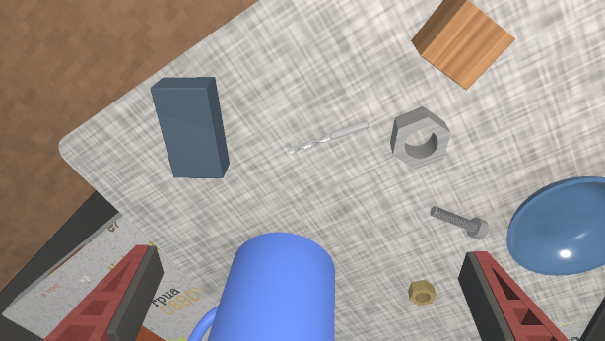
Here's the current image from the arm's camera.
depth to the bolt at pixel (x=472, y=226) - 0.275m
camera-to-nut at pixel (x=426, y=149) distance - 0.248m
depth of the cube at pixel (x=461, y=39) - 0.187m
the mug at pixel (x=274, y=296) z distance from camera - 0.254m
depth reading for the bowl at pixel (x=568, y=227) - 0.277m
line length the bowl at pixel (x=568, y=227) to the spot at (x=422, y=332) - 0.161m
